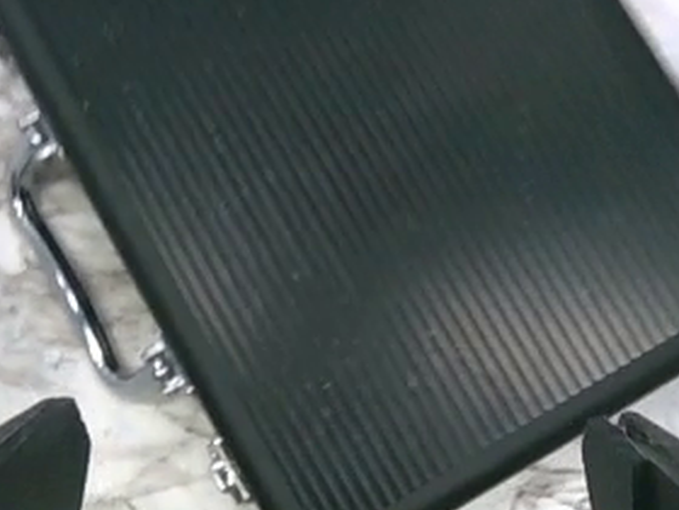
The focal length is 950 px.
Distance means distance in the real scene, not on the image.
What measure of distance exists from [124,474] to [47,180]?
0.416 feet

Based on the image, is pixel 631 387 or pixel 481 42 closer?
pixel 631 387

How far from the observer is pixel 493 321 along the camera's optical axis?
32.7 cm

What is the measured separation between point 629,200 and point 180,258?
15.8 centimetres

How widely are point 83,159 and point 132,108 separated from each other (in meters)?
0.025

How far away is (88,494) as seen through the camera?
383 millimetres

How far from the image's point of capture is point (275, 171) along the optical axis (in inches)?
13.33

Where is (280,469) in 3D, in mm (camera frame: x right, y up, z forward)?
(-20, -73, 320)

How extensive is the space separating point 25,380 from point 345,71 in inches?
7.15

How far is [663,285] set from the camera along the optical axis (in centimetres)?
32.7

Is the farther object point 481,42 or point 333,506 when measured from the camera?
point 481,42

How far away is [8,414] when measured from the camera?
1.278ft

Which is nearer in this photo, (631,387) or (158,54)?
(631,387)

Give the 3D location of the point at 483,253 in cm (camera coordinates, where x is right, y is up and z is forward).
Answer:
(5.0, 0.0, 33.1)

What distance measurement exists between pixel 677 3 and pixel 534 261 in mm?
160

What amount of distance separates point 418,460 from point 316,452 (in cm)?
3.5

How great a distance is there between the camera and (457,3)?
0.347 meters

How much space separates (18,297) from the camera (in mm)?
398

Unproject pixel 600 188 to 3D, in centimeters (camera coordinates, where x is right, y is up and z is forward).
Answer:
(9.2, 2.3, 33.4)

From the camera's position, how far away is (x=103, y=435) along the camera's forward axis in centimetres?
38.7

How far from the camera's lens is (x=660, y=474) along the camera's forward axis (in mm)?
115
